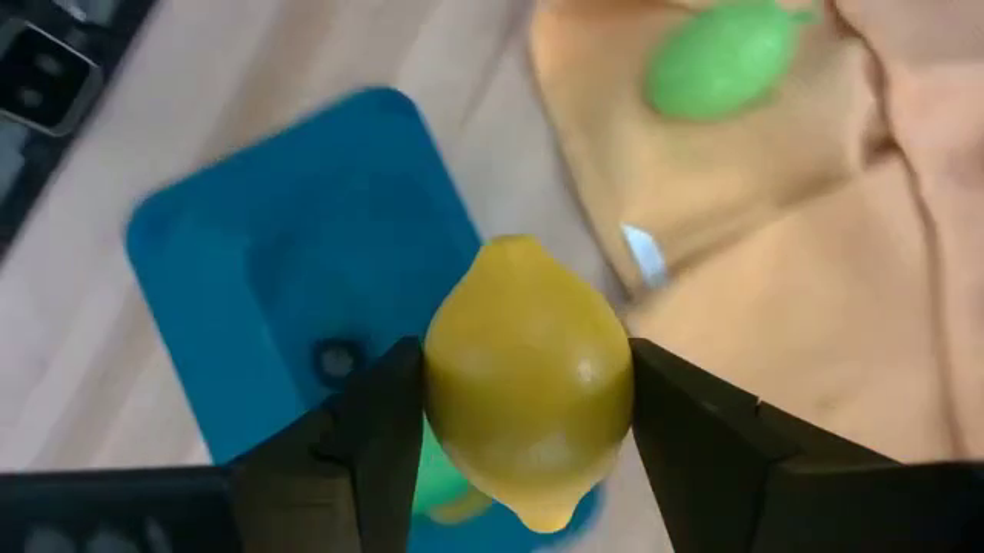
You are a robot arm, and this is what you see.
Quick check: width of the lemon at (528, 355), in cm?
4.2
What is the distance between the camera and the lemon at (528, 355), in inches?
3.4
